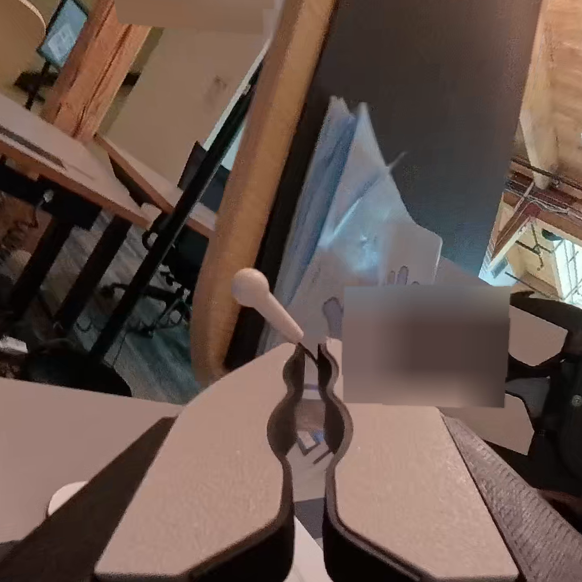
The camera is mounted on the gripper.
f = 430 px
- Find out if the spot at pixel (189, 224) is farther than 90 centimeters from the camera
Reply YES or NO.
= YES
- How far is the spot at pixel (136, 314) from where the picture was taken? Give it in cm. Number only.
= 260.7
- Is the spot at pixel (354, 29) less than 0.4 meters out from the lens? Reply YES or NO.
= YES
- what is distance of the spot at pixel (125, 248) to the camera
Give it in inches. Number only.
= 146.1
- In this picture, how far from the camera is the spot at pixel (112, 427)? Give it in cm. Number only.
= 36.1
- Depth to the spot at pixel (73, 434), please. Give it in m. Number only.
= 0.326
